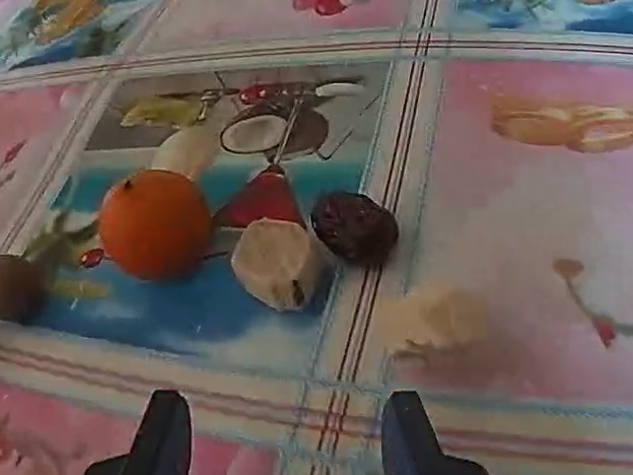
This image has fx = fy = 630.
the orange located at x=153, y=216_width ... 3.4 centimetres
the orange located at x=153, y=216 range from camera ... 17.5 centimetres
